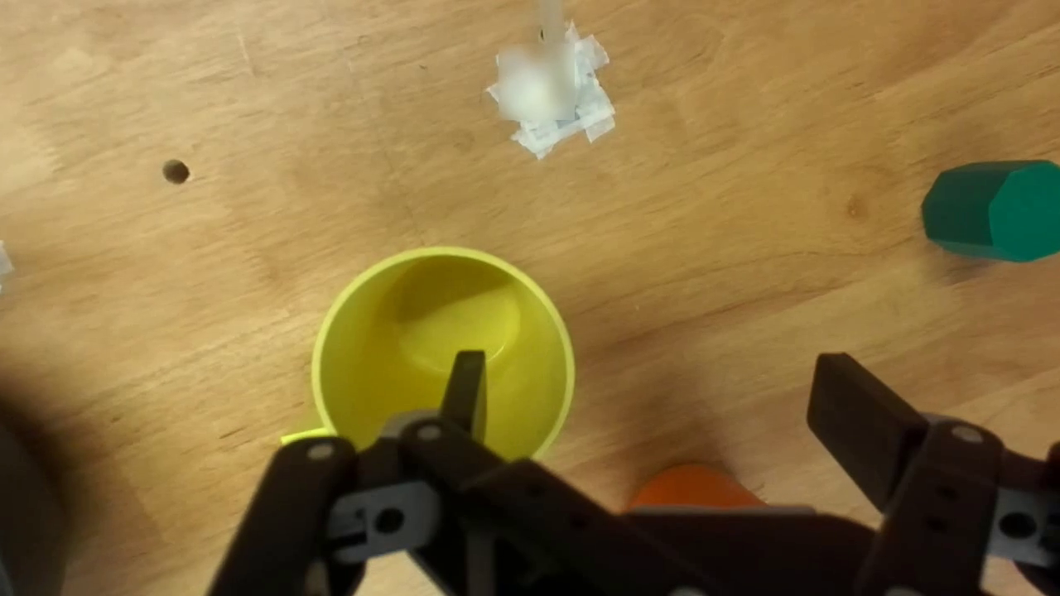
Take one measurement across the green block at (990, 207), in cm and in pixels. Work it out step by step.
True span ≈ 3.8 cm
Edges: (990, 162), (990, 257)
Span in pixels = 257 − 162 = 95 px
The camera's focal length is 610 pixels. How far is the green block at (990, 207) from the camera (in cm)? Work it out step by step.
Distance = focal length × true span / span in pixels = 610 × 3.8 / 95 = 24.4 cm
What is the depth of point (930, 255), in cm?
27.4
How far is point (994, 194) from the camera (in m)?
0.232
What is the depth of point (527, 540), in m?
0.083
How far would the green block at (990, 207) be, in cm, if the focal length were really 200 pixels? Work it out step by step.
Distance = focal length × true span / span in pixels = 200 × 3.8 / 95 = 8.0 cm
